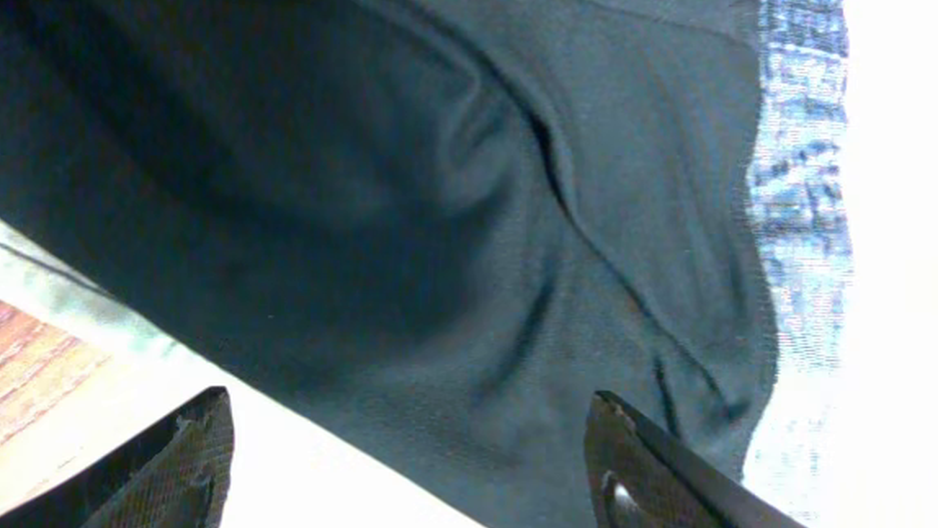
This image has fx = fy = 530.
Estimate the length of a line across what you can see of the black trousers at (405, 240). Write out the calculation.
Actual size ≈ 21.5 cm
Opposite edges: (31, 240), (754, 240)
Size in the image = 754 − 31 = 723 px
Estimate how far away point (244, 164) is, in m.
0.134
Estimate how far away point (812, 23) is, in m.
0.186
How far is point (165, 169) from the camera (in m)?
0.131
